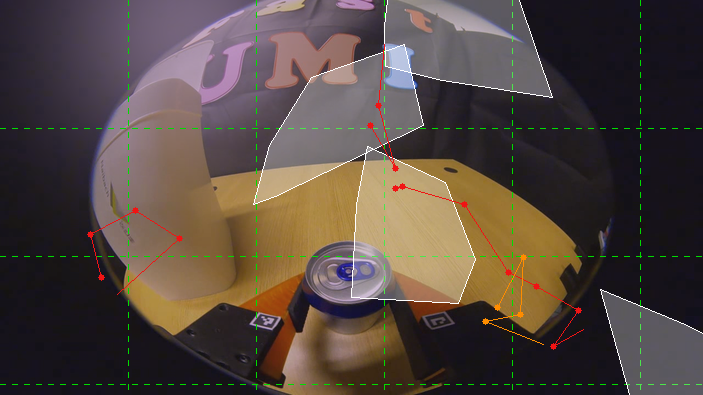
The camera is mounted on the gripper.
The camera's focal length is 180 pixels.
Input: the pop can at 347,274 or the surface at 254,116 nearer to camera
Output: pop can at 347,274
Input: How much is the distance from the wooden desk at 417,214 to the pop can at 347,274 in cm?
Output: 25.9
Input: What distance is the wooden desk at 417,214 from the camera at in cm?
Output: 32.5
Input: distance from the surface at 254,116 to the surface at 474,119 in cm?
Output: 90.8
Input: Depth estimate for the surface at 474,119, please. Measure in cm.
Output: 56.6
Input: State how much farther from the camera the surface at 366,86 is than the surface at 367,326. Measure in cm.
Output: 41.8
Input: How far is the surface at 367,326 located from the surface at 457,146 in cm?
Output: 84.5
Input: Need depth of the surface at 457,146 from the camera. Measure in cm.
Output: 67.3
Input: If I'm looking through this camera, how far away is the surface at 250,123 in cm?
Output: 49.2
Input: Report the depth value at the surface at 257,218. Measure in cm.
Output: 30.5
